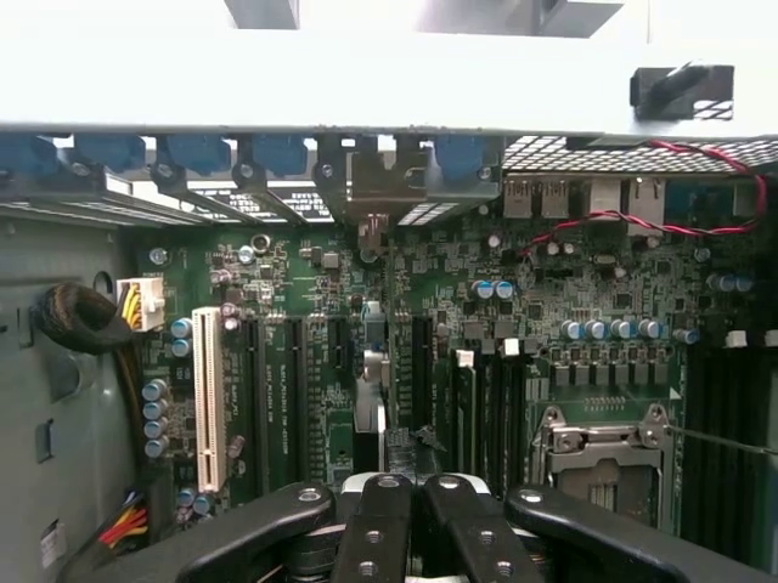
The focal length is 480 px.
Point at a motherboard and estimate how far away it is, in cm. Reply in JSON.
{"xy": [488, 349], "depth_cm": 22.1}
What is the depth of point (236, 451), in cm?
22.9
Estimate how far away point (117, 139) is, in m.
0.105
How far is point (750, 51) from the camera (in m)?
0.086
